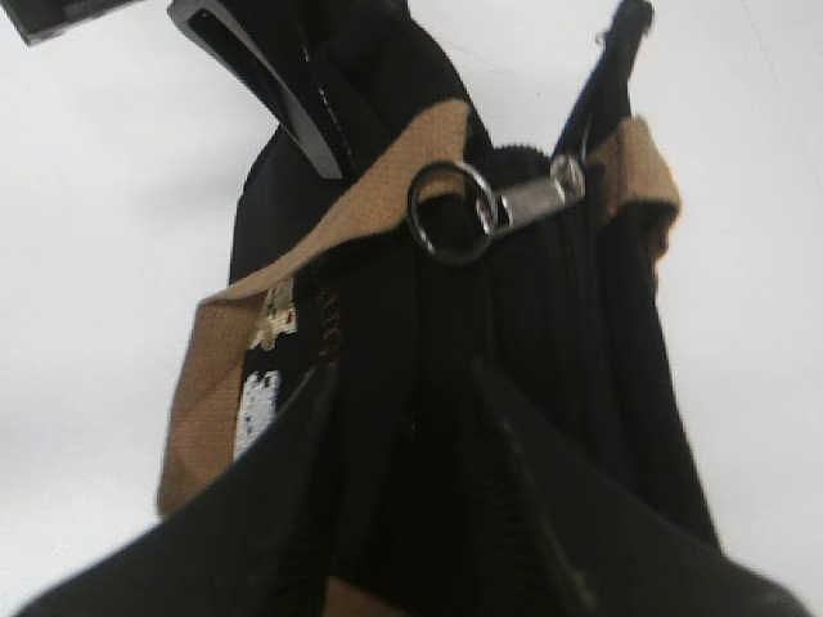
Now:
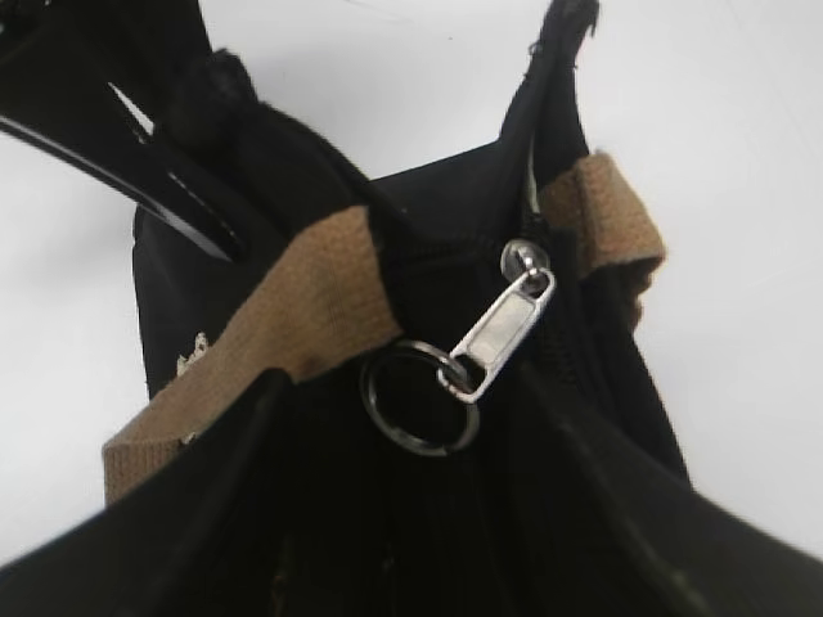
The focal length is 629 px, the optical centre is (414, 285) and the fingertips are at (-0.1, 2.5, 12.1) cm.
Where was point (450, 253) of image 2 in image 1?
[515, 153]
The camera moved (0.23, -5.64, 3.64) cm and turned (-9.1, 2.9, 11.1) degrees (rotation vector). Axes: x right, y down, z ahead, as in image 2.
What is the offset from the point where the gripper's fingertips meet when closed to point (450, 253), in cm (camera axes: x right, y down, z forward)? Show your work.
Match in image 1: (515, 153)
Lens distortion: small
Without the rotation = (515, 153) rotated by (9.1, -2.9, -11.1) degrees = (449, 31)
Parallax in y = 31 - 253 = -222 px
Pixels from centre = 31 - 285 = -254 px
Depth = (focal length * move down - pixels from centre * move ahead) / parallax = (629 * (-5.64) - (-254) * 3.64) / (-222) = (-3547.56 - (-924.56)) / (-222) = -2623 / (-222) = 11.8 cm
Right of the camera = (x - centre x) * depth / focal length = (450 - 414) * 11.8 / 629 = 0.7 cm
Down from the camera = (y - centre y) * depth / focal length = (253 - 285) * 11.8 / 629 = -0.6 cm
Offset = (right, down, depth) - fingertips = (0.7, -0.6, 11.8) - (-0.1, 2.5, 12.1) = (0.8, -3.1, -0.3) cm
If I closed now, would that point be between the fingertips? no
